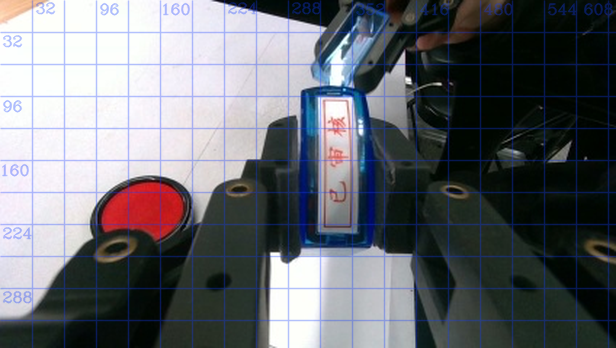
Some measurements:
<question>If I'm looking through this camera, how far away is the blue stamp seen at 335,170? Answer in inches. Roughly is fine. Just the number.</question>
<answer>3</answer>
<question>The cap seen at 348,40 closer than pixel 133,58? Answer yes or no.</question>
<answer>yes</answer>
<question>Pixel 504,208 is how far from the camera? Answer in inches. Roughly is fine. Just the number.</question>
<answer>12</answer>
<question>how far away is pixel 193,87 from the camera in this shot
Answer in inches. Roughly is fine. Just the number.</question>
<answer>14</answer>
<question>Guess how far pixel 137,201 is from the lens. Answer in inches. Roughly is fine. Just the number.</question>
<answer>9</answer>
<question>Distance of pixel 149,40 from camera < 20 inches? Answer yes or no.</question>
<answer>yes</answer>
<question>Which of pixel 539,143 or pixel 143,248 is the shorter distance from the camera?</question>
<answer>pixel 143,248</answer>
